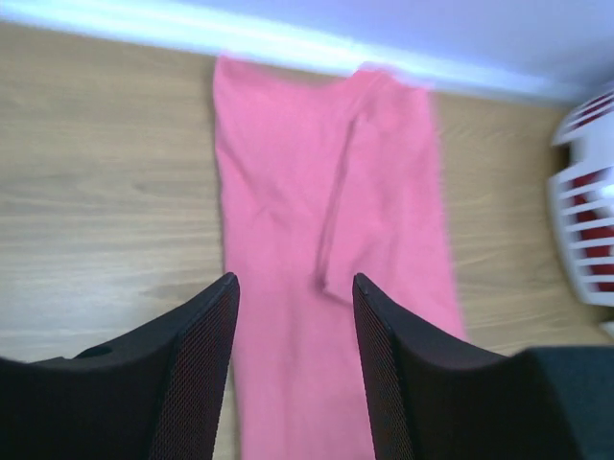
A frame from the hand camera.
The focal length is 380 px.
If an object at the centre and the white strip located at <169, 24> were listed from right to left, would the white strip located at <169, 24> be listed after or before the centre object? after
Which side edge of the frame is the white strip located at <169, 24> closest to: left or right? left
